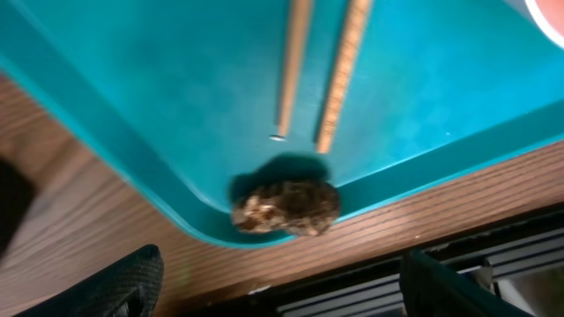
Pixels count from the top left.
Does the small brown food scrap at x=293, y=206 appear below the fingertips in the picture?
No.
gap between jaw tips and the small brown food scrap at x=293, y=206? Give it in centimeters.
5.6 cm.
